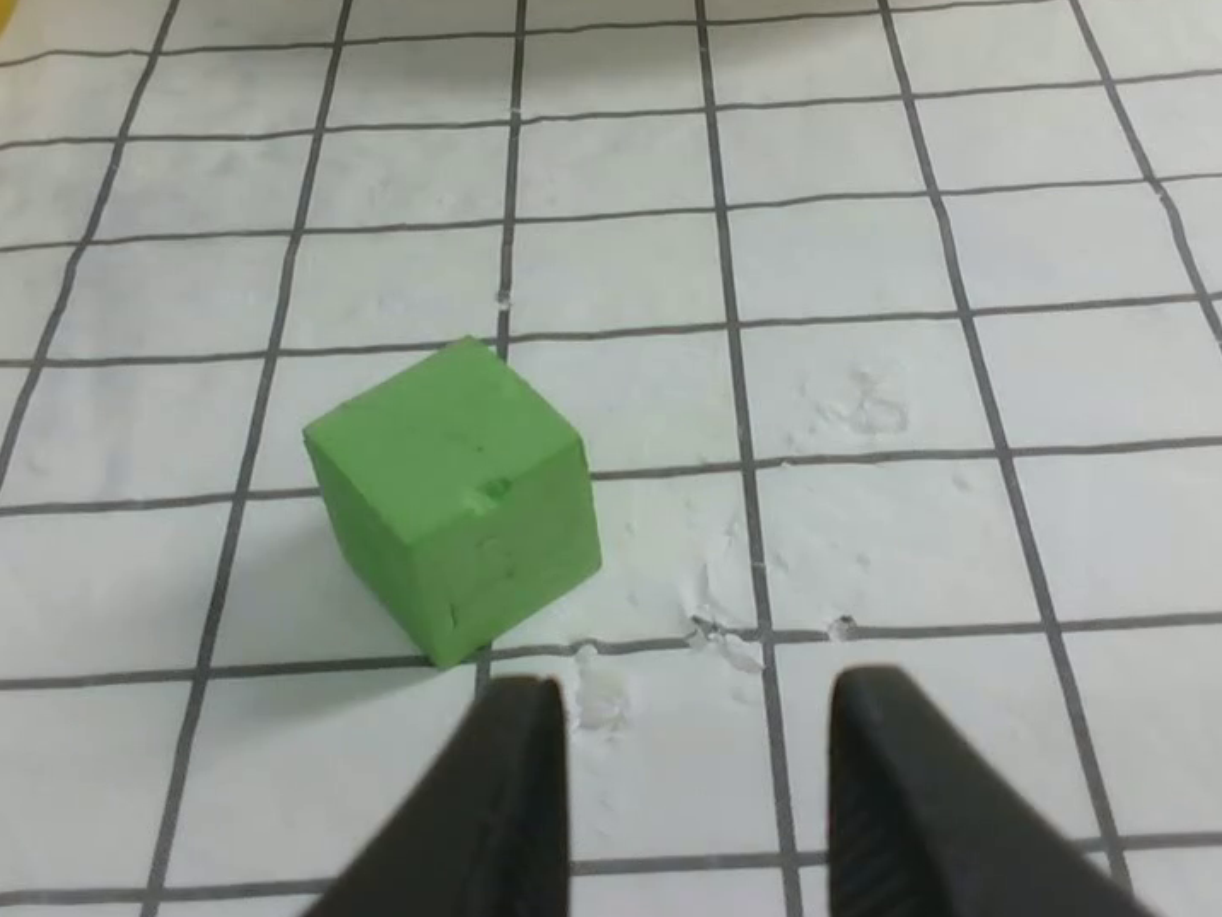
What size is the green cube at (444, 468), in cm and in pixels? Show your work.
True size ≈ 4.8 cm
Endpoints: (388, 377), (535, 613)
Size in pixels = √((535 − 388)² + (613 − 377)²) = 278 px
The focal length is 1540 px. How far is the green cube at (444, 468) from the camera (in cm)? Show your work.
Depth = focal length × true size ÷ size in pixels = 1540 × 4.8 ÷ 278 = 26.6 cm
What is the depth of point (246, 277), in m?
0.345
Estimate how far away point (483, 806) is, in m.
0.090
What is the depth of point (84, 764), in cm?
25.6
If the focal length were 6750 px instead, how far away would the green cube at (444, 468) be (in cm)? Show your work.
Depth = focal length × true size ÷ size in pixels = 6750 × 4.8 ÷ 278 = 116.5 cm
